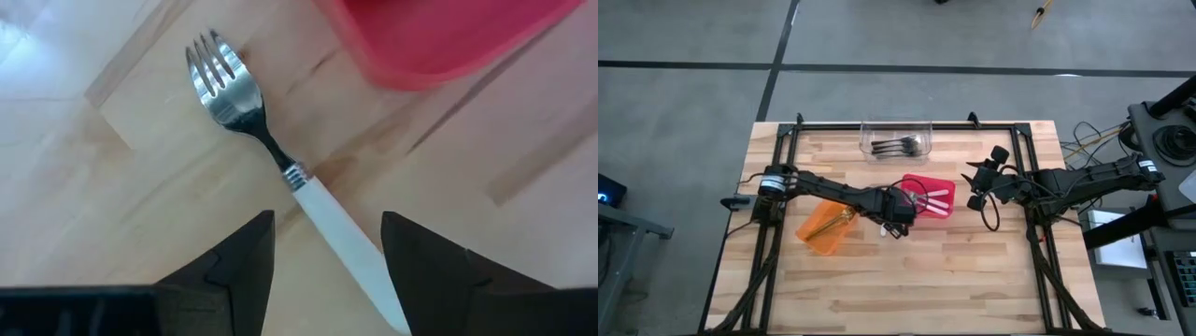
Query: Is the red bin located at column 448, row 38 located at the right of the gripper, in this picture?
Result: yes
Query: Vertical misalignment, gripper frame, to the red bin located at column 448, row 38: how much and which way? Report lengths in centimetres. A rough figure will do.
Result: up by 6cm
Query: How far to go forward till I'm level with the red bin located at column 448, row 38? Report lengths in centimetres. A rough figure will do.
Result: 4cm
Query: how far ahead along the gripper direction is the white handle located at column 338, row 229
Report lengths in centimetres. A rough figure will do.
Result: 2cm
Query: Looking at the wrist feed, should the fingers be moved up or down to point at the white handle located at column 338, row 229?
Result: down
